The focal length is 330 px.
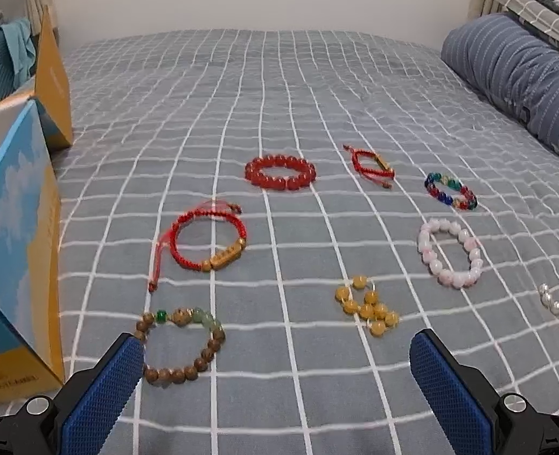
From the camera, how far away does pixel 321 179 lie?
13.99 inches

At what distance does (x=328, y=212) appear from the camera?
30.5 centimetres

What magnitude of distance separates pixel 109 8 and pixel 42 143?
3.658 feet

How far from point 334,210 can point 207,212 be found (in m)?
0.116

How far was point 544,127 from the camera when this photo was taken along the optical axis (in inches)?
22.56

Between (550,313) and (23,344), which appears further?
(550,313)

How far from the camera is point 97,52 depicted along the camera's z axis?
0.928 metres

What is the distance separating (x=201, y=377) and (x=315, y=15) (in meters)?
1.256

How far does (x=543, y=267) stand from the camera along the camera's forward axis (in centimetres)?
26.4

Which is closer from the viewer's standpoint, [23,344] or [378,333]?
[23,344]

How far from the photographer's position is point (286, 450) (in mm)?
144

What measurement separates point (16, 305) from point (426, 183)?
1.312 feet

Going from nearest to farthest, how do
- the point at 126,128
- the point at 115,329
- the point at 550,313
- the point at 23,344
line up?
the point at 23,344, the point at 115,329, the point at 550,313, the point at 126,128

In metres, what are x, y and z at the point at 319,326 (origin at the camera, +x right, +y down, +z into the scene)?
(0.027, 0.066, 0.213)

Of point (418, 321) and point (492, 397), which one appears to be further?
point (418, 321)

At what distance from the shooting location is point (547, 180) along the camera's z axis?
0.415 meters

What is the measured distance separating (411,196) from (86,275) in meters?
0.322

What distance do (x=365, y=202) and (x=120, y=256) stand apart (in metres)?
0.230

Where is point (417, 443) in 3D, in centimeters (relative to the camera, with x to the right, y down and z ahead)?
(7.7, 11.8, 14.2)

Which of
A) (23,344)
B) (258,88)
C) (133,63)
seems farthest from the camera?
(133,63)

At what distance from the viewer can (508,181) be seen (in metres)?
0.398

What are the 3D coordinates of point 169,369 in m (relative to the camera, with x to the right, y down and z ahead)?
(-0.067, 0.085, 0.179)

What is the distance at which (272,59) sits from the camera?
0.873 metres
